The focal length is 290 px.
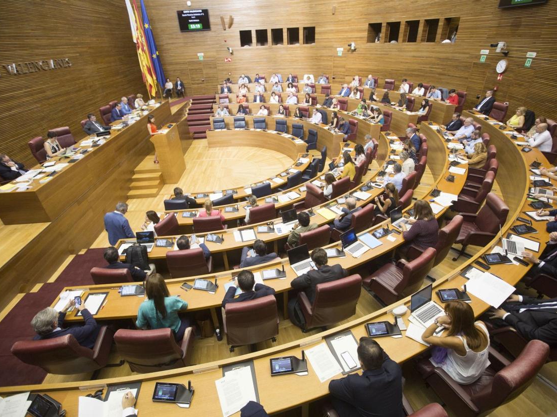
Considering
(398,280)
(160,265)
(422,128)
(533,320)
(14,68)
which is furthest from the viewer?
(422,128)

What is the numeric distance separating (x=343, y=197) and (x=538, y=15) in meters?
7.73

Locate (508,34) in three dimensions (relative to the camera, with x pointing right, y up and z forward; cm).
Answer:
(690, 520, 858)

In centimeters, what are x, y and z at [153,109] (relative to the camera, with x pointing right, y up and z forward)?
(-472, 375, 1111)

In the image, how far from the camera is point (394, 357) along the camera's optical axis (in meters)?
2.61

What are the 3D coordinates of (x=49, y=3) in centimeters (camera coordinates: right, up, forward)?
(-682, 613, 879)

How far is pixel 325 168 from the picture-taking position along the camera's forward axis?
9.37 meters

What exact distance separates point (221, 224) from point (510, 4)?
1034 centimetres

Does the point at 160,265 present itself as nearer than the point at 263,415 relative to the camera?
No

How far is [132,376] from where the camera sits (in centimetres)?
261

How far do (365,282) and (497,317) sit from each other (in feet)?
4.81

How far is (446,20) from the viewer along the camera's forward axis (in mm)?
10976

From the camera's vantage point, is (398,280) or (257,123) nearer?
(398,280)

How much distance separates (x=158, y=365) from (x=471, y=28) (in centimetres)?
1289

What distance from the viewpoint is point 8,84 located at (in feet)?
24.3

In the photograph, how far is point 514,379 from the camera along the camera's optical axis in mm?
2011

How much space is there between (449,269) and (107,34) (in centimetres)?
1455

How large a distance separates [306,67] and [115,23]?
918 cm

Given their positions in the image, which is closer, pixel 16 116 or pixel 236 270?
pixel 236 270

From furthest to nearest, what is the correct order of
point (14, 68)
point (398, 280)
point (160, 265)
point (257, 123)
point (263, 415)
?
point (257, 123), point (14, 68), point (160, 265), point (398, 280), point (263, 415)

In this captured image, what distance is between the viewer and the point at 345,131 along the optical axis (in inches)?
392

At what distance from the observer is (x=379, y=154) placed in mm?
9436

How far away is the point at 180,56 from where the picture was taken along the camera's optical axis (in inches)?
633
